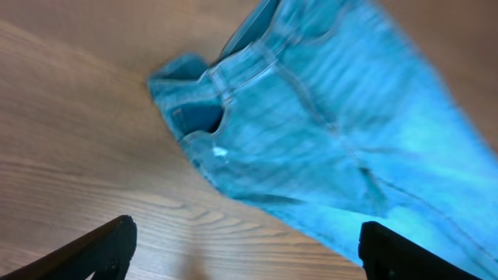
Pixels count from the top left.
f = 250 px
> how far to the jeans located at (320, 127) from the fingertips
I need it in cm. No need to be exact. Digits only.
33
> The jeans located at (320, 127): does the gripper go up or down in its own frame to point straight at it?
down
